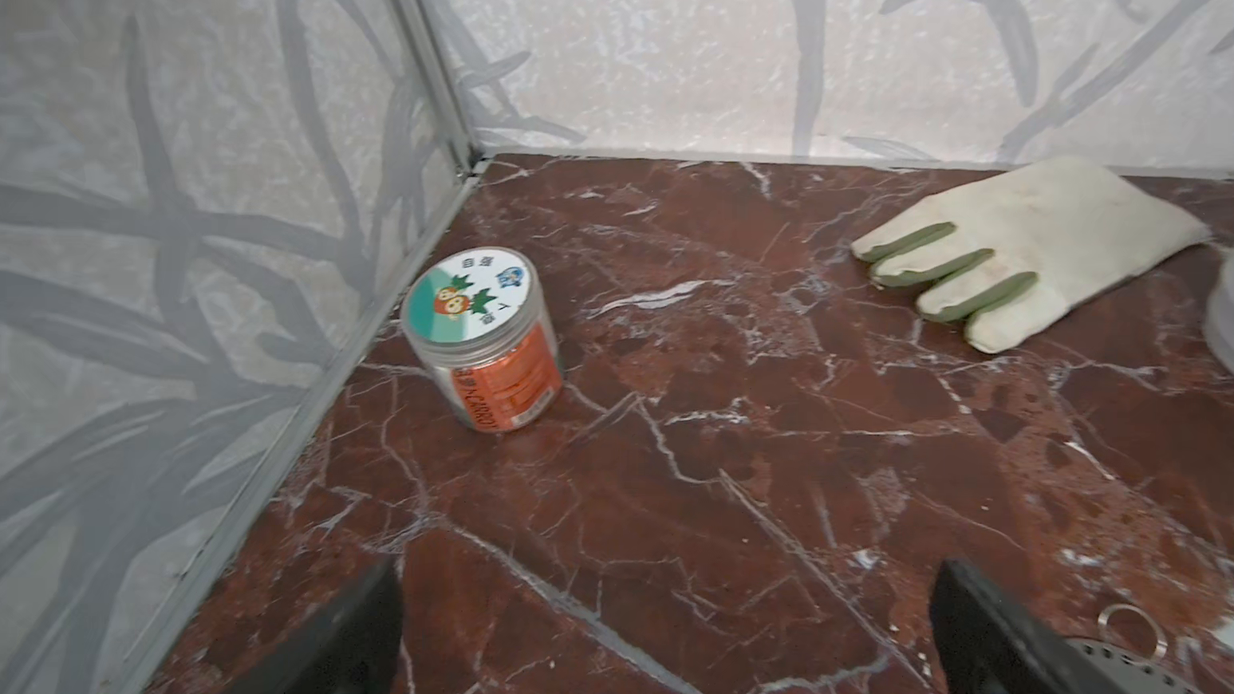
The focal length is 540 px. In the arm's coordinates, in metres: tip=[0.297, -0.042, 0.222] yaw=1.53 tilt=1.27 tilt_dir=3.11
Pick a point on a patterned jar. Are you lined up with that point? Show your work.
Patterned jar: pixel (486, 343)
Going straight down, the gripper lands: below the picture
Gap right in the picture ≈ -0.108 m
Gap up in the picture ≈ 0.172 m
Picture right, in the arm's axes = (cos(yaw), sin(yaw)) = (cos(1.53), sin(1.53)) = (0.041, 0.999)
Picture up, in the arm's axes = (-sin(yaw), cos(yaw)) = (-0.999, 0.041)
Move = gap right · picture right + gap up · picture up = -0.108 · (0.041, 0.999) + 0.172 · (-0.999, 0.041) = (-0.176, -0.101) m
Target = tip + move = (0.297, -0.042) + (-0.176, -0.101) = (0.121, -0.143) m
Distance to move = √((-0.176)² + (-0.101)²) = 0.203 m
Lined up (within 0.02 m)? 0.203 ≥ 0.02, so no
